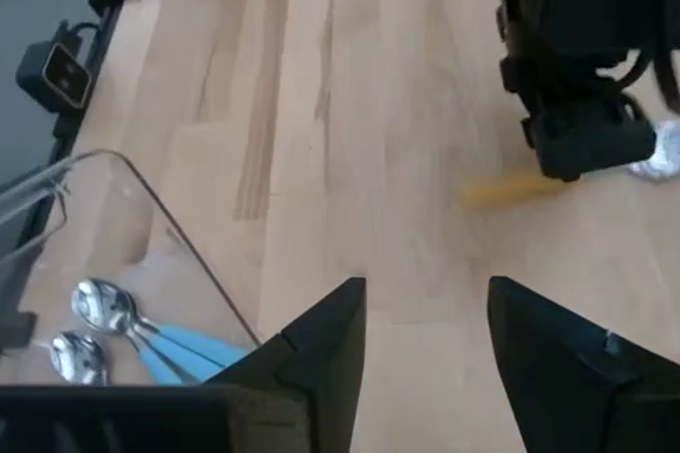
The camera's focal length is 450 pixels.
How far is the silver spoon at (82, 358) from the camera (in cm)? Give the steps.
Real size ≈ 3.6 cm
Edges: (51, 358), (105, 358)
Size in the image = 105 - 51 = 54 px
Depth = focal length · real size / size in the image = 450 · 3.6 / 54 = 30.0 cm
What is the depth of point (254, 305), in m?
0.32
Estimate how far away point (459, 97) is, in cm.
38.9
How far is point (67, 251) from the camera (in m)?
0.35
